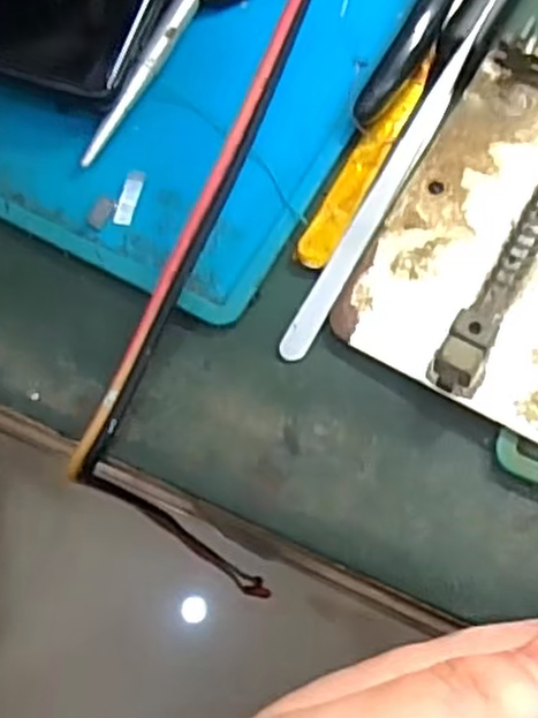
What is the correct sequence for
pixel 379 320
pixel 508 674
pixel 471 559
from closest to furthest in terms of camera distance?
pixel 508 674
pixel 471 559
pixel 379 320

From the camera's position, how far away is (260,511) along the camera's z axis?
22.6 cm

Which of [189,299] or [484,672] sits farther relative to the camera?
[189,299]

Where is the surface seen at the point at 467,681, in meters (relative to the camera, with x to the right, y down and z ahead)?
(0.038, 0.062, 0.164)

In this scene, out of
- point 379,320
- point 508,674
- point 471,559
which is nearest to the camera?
point 508,674

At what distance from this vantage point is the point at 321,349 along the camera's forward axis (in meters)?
0.238

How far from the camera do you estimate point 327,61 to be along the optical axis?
0.267 metres

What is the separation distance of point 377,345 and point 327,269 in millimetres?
27

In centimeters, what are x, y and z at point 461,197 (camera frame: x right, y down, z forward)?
(5.8, -4.9, 24.5)

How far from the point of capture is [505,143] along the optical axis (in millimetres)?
249

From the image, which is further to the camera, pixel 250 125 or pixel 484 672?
pixel 250 125

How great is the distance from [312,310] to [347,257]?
0.019 meters

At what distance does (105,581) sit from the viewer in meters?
1.064

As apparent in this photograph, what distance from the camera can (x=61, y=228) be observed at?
0.837 ft

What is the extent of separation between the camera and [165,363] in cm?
24.0

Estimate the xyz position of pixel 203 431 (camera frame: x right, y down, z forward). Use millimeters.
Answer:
(-18, 20, 234)

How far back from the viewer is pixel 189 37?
27.0 cm

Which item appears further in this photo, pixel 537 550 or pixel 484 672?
pixel 537 550

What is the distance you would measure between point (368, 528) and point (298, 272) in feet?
0.252

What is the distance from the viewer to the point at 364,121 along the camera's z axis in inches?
9.94

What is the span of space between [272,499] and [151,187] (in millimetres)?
103

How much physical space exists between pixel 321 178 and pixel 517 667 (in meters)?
0.148
